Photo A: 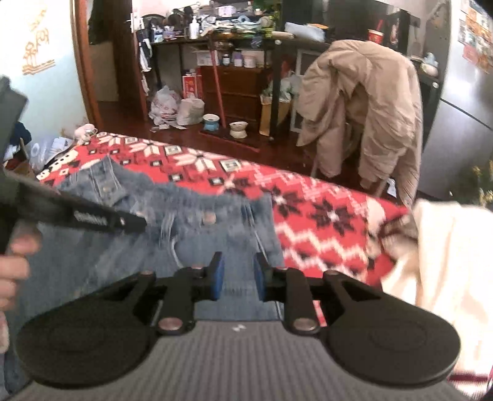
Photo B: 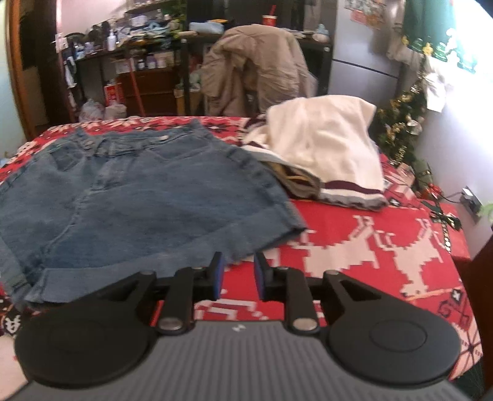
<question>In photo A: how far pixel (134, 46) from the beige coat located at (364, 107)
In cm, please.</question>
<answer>176.7 centimetres.</answer>
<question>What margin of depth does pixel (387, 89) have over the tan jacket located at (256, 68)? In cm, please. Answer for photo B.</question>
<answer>25.2 centimetres.</answer>
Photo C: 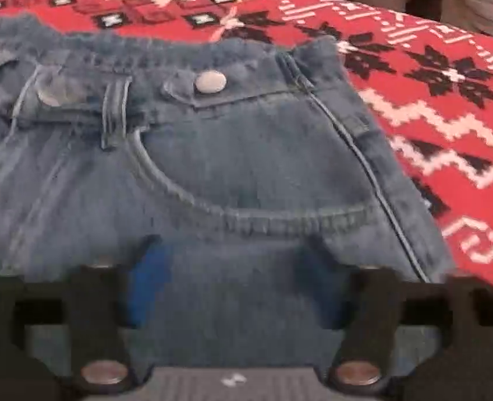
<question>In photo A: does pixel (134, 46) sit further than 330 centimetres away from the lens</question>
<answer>No.</answer>
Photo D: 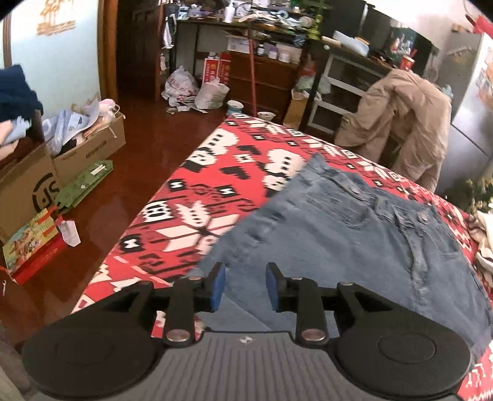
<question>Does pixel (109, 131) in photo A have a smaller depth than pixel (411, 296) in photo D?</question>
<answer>No.</answer>
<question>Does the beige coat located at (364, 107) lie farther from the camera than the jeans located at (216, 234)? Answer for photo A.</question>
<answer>Yes.</answer>
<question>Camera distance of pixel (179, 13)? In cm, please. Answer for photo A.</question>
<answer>141.3 centimetres.</answer>
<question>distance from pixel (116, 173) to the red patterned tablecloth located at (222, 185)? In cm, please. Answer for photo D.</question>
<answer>95.7 centimetres.</answer>
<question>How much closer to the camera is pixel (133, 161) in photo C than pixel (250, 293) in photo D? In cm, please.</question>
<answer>3.9 centimetres.</answer>
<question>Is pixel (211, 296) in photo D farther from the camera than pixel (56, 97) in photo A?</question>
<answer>No.</answer>
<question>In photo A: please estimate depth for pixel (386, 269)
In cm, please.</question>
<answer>22.9 centimetres.</answer>
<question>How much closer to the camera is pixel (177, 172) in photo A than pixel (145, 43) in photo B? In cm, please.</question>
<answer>94.6 centimetres.</answer>
